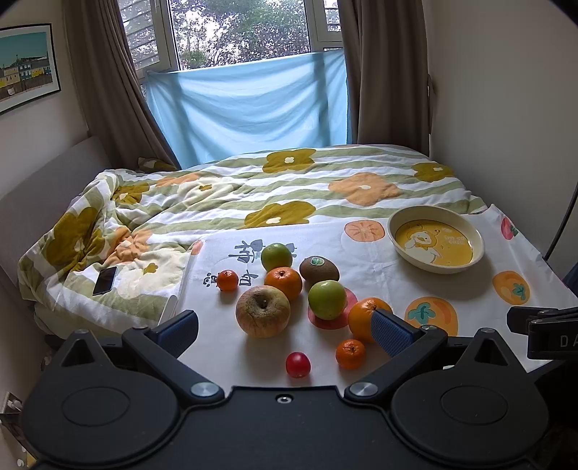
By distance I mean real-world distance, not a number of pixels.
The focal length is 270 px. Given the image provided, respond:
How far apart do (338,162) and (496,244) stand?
3.047 feet

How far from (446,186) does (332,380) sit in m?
0.982

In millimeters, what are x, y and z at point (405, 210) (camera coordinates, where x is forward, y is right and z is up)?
(515, 250, 82)

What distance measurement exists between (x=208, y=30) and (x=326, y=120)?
3.257ft

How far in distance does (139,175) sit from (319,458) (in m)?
1.706

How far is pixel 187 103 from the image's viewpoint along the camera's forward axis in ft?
4.876

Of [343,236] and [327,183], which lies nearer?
[343,236]

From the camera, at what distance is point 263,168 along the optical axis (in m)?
1.325

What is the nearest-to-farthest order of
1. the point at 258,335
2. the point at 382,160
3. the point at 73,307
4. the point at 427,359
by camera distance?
the point at 427,359
the point at 258,335
the point at 73,307
the point at 382,160

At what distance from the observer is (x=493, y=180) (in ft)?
3.052

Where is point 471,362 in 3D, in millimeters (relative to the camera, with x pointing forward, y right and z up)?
(63, 58, -35)

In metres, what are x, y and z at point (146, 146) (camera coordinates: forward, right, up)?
(1.580, -0.946, 0.714)

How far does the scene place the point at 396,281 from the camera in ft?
1.355

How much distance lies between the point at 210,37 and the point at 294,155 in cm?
98.5

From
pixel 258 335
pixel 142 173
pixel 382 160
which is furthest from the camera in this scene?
pixel 142 173

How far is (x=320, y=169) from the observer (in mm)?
1223

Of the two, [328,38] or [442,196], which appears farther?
[328,38]

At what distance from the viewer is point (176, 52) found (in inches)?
50.38

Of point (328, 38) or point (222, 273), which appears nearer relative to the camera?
point (222, 273)

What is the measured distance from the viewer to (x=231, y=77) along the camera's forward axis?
1413 mm

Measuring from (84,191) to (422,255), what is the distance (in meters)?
1.181

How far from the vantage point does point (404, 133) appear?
1.482 metres

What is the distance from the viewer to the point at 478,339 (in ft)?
0.248
